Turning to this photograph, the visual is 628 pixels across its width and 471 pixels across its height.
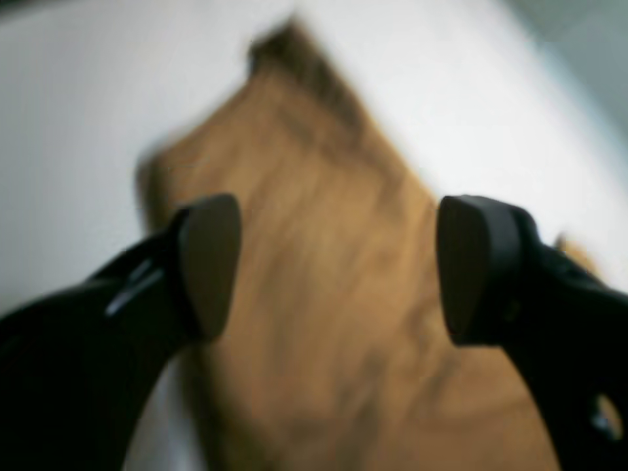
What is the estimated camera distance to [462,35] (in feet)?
1.624

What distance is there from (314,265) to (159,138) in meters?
0.137

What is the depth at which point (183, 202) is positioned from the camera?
239 mm

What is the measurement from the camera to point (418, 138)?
1.190ft

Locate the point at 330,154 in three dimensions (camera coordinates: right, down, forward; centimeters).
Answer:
(1.4, -7.0, 30.5)

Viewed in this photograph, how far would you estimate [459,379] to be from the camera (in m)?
0.263

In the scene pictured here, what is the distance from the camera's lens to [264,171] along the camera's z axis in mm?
272

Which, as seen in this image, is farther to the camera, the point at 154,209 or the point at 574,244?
the point at 574,244

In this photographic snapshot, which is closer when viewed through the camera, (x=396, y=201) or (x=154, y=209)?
(x=154, y=209)

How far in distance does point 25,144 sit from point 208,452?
203 mm

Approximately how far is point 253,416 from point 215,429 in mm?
21

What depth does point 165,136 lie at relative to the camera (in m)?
0.254

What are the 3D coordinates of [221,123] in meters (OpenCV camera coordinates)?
(-0.069, -0.084, 0.275)

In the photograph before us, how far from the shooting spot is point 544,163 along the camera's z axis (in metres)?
0.447

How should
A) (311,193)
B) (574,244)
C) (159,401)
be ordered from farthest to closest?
(574,244) → (311,193) → (159,401)

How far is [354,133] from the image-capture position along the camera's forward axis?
0.327 meters

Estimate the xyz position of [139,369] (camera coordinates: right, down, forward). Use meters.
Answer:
(-0.033, 0.026, 0.070)

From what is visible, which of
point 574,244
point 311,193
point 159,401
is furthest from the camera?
point 574,244

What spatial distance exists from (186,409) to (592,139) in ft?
2.211

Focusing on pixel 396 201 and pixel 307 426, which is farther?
pixel 396 201

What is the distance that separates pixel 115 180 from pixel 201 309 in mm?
180

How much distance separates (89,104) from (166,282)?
8.79 inches

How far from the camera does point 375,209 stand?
29.9 centimetres
